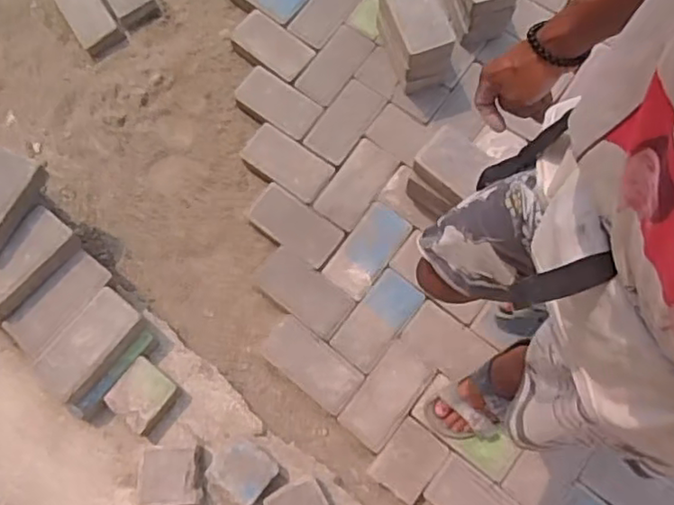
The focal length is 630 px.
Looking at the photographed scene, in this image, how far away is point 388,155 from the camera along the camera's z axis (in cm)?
134.6

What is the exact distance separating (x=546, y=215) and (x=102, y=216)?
1.088 meters

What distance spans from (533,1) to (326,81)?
481 mm

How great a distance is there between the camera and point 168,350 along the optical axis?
127.4cm

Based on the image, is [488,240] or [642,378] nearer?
[642,378]

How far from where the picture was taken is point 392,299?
4.271 ft

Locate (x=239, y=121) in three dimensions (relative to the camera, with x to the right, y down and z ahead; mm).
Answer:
(-228, -307, 1413)

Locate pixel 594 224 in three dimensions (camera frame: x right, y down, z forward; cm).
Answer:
(20.2, -2.4, 50.6)

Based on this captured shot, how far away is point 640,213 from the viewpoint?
36.6 cm

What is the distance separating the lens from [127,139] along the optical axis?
4.766 feet

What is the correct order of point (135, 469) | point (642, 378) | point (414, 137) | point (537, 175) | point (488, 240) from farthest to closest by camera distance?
1. point (414, 137)
2. point (135, 469)
3. point (488, 240)
4. point (537, 175)
5. point (642, 378)

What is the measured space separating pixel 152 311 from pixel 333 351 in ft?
1.285

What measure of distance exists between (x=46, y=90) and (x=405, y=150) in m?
0.871

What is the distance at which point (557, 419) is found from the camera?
714 millimetres

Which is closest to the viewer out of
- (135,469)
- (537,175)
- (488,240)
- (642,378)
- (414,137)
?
(642,378)

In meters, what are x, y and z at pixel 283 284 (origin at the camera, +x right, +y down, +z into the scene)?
(-0.116, 0.064, 1.334)

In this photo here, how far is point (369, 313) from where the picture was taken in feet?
4.251

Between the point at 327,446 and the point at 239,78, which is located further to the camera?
the point at 239,78

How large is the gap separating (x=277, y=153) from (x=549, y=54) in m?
0.850

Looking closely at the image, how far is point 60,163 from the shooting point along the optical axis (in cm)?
142.2

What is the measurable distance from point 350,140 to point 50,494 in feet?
2.972

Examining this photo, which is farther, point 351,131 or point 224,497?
point 351,131

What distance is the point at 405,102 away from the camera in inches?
54.00
